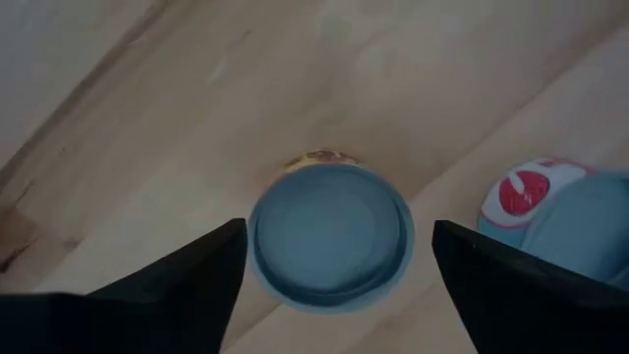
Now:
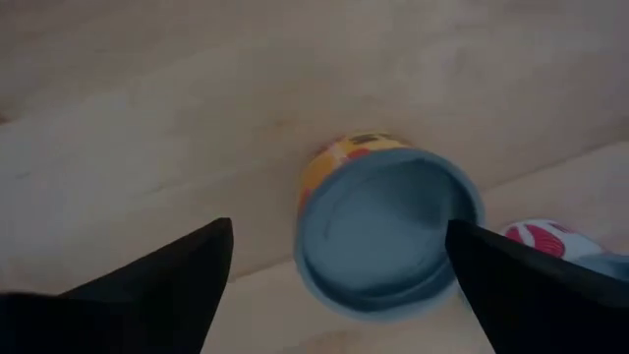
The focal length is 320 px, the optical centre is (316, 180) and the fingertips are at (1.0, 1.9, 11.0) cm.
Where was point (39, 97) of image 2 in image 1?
[92, 218]
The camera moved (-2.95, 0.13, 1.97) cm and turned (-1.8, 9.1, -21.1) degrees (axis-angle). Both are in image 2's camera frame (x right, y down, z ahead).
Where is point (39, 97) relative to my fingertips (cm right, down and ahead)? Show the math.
In image 1: (92, 218)
Lens distortion: small
Corrected for the turn = (92, 218) rotated by (1.8, -9.1, 21.1) degrees = (10, 108)
Disparity in x = 10 - 39 = -29 px
Pixels from centre = 10 - 316 = -306 px
Depth = (focal length * move right - pixels from centre * move ahead) / disparity = (320 * (-2.95) - (-306) * 1.97) / (-29) = (-944 - (-602.82)) / (-29) = -341.18 / (-29) = 11.8 cm
Right of the camera ≈ -10.4 cm
Down from the camera ≈ -3.1 cm
From the fingertips = (right, down, depth) - fingertips = (-10.4, -3.1, 11.8) - (1.0, 1.9, 11.0) = (-11.4, -5.0, 0.8) cm
Is that point where the fingertips would close? no
